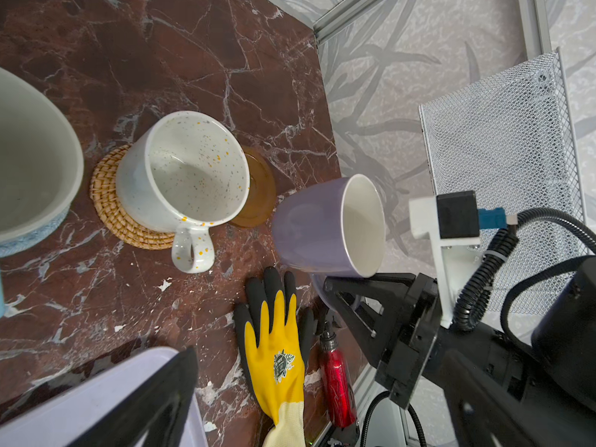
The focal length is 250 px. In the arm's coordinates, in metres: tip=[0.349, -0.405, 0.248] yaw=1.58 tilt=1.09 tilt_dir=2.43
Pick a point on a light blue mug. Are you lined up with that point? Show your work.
Light blue mug: pixel (20, 148)
Going straight down, the gripper lands at: (114, 324)
Error right in the picture ≈ -0.083 m
Error up in the picture ≈ 0.117 m
Picture right, in the arm's axes = (cos(yaw), sin(yaw)) = (cos(1.58), sin(1.58)) = (-0.009, 1.000)
Picture up, in the arm's axes = (-sin(yaw), cos(yaw)) = (-1.000, -0.009)
Move = error right · picture right + error up · picture up = -0.083 · (-0.009, 1.000) + 0.117 · (-1.000, -0.009) = (-0.116, -0.084) m
Target = tip + move = (0.349, -0.405) + (-0.116, -0.084) = (0.233, -0.489) m
Distance to move = √((-0.116)² + (-0.084)²) = 0.143 m
Lined up (within 0.02 m)? 0.143 ≥ 0.02, so no
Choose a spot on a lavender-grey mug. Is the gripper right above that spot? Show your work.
Lavender-grey mug: pixel (328, 225)
Going straight down, the gripper lands at: (114, 324)
Error right in the picture ≈ 0.082 m
Error up in the picture ≈ 0.074 m
Picture right, in the arm's axes = (cos(yaw), sin(yaw)) = (cos(1.58), sin(1.58)) = (-0.009, 1.000)
Picture up, in the arm's axes = (-sin(yaw), cos(yaw)) = (-1.000, -0.009)
Move = error right · picture right + error up · picture up = 0.082 · (-0.009, 1.000) + 0.074 · (-1.000, -0.009) = (-0.075, 0.081) m
Target = tip + move = (0.349, -0.405) + (-0.075, 0.081) = (0.274, -0.324) m
Distance to move = √((-0.075)² + 0.081²) = 0.110 m
Lined up (within 0.02 m)? 0.110 ≥ 0.02, so no
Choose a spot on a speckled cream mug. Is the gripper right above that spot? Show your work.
Speckled cream mug: pixel (182, 173)
Going straight down, the gripper lands at: (114, 324)
Error right in the picture ≈ 0.032 m
Error up in the picture ≈ 0.147 m
Picture right, in the arm's axes = (cos(yaw), sin(yaw)) = (cos(1.58), sin(1.58)) = (-0.009, 1.000)
Picture up, in the arm's axes = (-sin(yaw), cos(yaw)) = (-1.000, -0.009)
Move = error right · picture right + error up · picture up = 0.032 · (-0.009, 1.000) + 0.147 · (-1.000, -0.009) = (-0.147, 0.031) m
Target = tip + move = (0.349, -0.405) + (-0.147, 0.031) = (0.202, -0.374) m
Distance to move = √((-0.147)² + 0.031²) = 0.150 m
Lined up (within 0.02 m)? 0.150 ≥ 0.02, so no
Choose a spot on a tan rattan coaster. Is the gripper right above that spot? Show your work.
Tan rattan coaster: pixel (127, 230)
Going straight down, the gripper lands at: (114, 324)
Error right in the picture ≈ -0.004 m
Error up in the picture ≈ 0.082 m
Picture right, in the arm's axes = (cos(yaw), sin(yaw)) = (cos(1.58), sin(1.58)) = (-0.009, 1.000)
Picture up, in the arm's axes = (-sin(yaw), cos(yaw)) = (-1.000, -0.009)
Move = error right · picture right + error up · picture up = -0.004 · (-0.009, 1.000) + 0.082 · (-1.000, -0.009) = (-0.082, -0.005) m
Target = tip + move = (0.349, -0.405) + (-0.082, -0.005) = (0.267, -0.410) m
Distance to move = √((-0.082)² + (-0.005)²) = 0.082 m
Lined up (within 0.02 m)? 0.082 ≥ 0.02, so no
